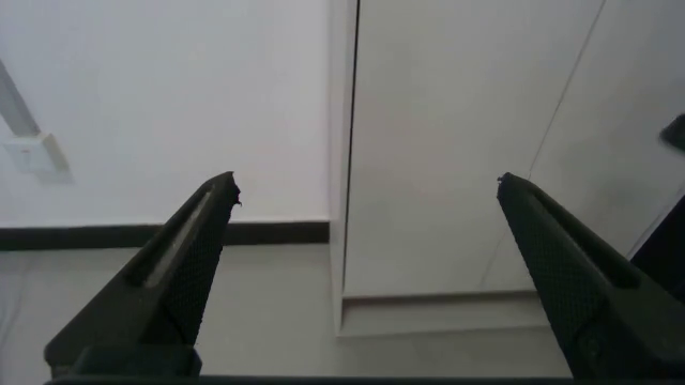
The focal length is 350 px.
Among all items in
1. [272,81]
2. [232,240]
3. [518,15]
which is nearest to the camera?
[518,15]

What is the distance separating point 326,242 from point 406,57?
0.53 metres

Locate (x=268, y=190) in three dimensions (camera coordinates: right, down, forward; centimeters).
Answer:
(-14.6, -1.2, 70.1)

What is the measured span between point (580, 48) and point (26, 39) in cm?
72.6

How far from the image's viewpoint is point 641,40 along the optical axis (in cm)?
34.0

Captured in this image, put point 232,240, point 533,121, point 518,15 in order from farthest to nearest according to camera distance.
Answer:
point 232,240 → point 533,121 → point 518,15

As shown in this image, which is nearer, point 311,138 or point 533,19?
point 533,19

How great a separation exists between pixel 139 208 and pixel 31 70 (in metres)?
0.28

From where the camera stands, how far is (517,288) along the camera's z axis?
583 mm

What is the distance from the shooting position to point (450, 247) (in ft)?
1.64

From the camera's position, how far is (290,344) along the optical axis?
2.041 feet

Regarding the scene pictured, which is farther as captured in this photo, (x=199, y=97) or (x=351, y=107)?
(x=199, y=97)

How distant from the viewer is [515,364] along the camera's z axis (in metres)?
0.63

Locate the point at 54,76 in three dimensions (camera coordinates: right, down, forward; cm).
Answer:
(-45.1, -19.0, 54.3)

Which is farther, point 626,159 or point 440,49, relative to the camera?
point 626,159

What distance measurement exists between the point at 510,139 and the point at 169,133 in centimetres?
54.3

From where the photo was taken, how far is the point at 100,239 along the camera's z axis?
2.362 feet

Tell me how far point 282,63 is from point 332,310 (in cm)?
45.7

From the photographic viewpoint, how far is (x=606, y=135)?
15.79 inches

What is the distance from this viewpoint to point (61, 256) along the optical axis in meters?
0.72

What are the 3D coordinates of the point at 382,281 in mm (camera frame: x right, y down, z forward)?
(64, 130, 533)

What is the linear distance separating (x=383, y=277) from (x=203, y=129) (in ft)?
1.31

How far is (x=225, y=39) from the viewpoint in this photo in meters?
0.54
